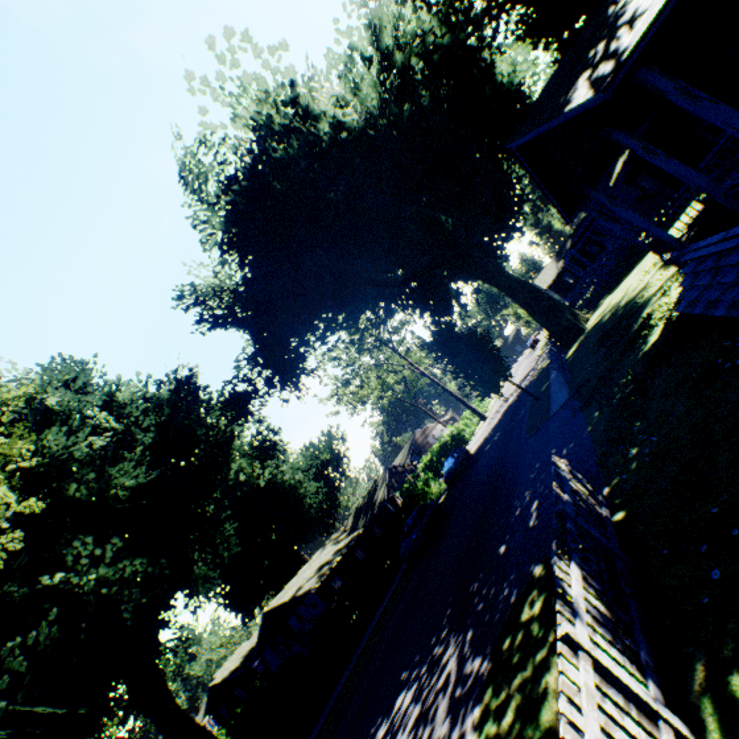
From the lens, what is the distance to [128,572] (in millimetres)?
21081

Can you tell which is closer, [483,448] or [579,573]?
[579,573]

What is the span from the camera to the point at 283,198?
2252cm

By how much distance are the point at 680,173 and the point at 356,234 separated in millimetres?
16487

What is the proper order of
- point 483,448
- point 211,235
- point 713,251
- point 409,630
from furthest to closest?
point 483,448
point 211,235
point 409,630
point 713,251

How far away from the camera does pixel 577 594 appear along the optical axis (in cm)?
454

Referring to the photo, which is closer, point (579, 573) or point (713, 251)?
point (579, 573)

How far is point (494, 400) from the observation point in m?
65.0

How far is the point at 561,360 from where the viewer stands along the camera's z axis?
23.6m

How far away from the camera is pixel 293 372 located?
3228 cm

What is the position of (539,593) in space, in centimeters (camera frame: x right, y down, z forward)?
(313, 411, 773)

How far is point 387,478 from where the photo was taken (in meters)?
47.9

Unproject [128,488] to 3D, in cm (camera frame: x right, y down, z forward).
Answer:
(-1348, 669, 2455)

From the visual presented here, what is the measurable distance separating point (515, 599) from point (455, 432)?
1761 inches

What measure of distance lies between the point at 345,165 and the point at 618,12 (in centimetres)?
2031

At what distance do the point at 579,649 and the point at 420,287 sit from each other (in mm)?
34619

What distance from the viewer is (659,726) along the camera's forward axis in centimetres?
360

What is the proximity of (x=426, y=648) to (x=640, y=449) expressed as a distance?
309 inches

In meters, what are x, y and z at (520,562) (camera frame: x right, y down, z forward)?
(3.50, 4.46, 9.71)

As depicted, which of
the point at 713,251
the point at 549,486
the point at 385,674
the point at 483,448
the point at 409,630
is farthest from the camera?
the point at 483,448

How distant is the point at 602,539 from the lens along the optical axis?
6011 millimetres

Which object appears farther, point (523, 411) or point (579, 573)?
point (523, 411)

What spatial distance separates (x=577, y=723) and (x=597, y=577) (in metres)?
2.40
